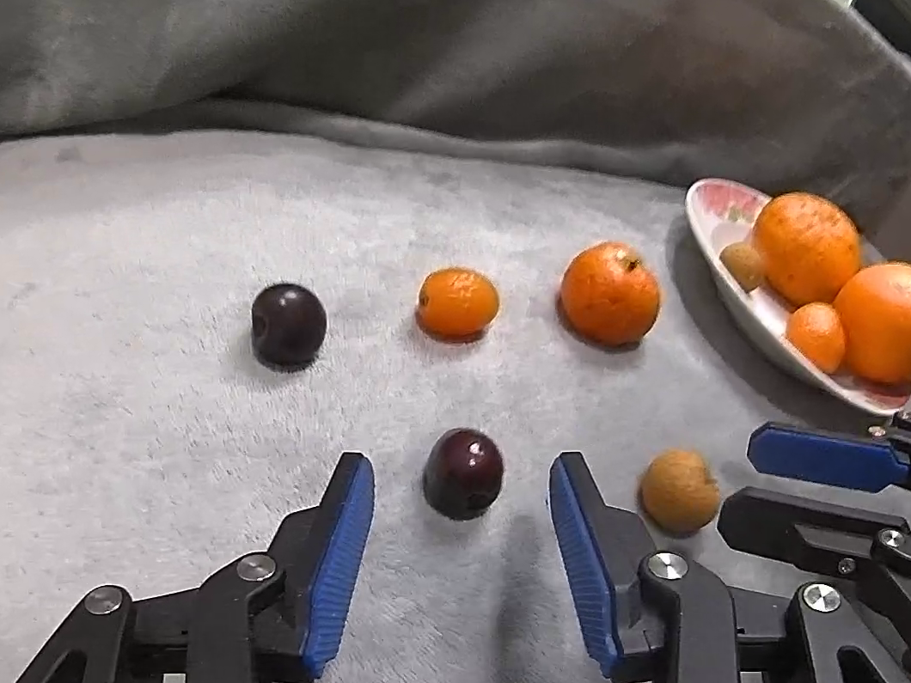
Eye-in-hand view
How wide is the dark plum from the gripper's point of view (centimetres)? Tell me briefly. Just about 2.1 centimeters.
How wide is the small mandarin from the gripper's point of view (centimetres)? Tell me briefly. Somewhere near 2.9 centimeters.
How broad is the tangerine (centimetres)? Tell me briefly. Somewhere near 4.1 centimeters.
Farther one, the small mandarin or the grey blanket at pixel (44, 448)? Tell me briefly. The small mandarin, I'd say.
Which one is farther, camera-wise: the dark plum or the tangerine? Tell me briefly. The tangerine, it's more distant.
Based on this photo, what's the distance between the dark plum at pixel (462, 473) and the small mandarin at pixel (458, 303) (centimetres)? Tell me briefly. It's about 6.4 centimeters.
